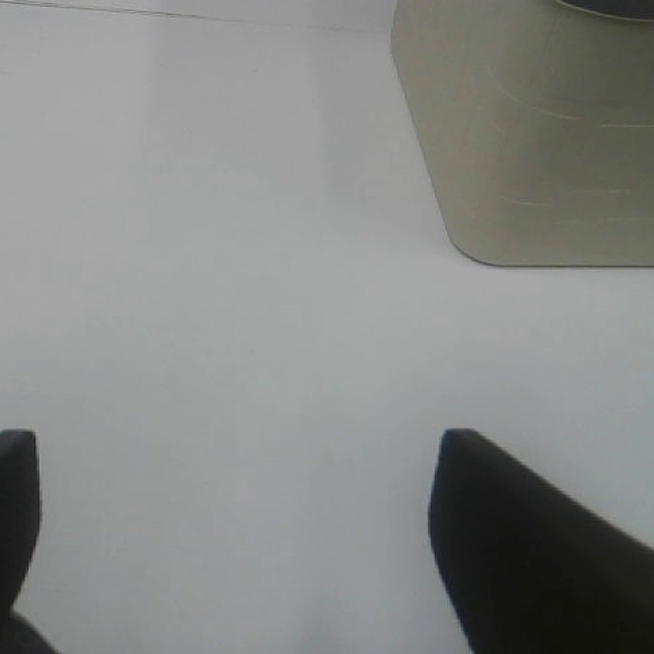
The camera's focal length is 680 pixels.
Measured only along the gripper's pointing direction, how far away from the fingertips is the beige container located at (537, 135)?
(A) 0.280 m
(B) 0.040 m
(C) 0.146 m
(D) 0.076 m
A
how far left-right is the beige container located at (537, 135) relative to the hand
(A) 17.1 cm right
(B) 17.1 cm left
A
